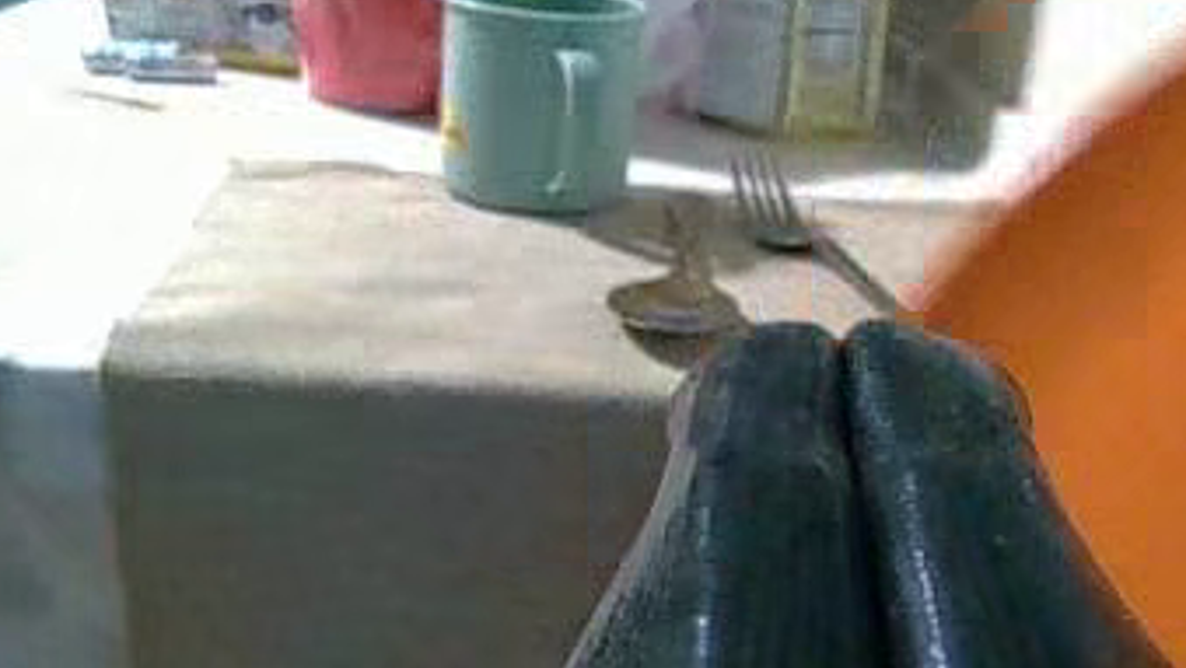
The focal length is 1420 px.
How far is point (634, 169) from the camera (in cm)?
66.0
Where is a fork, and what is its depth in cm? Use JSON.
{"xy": [774, 215], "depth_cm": 59.2}
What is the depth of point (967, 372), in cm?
8.6
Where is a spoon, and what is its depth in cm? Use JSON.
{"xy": [680, 302], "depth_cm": 46.4}
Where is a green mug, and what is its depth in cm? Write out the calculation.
Location: (540, 57)
Opposite edges: (442, 96), (634, 96)
Size in pixels = 634 - 442 = 192 px
True size ≈ 7.7 cm
Distance from the camera = focal length * true size / size in pixels = 1420 * 7.7 / 192 = 56.9 cm
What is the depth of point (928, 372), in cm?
8.5
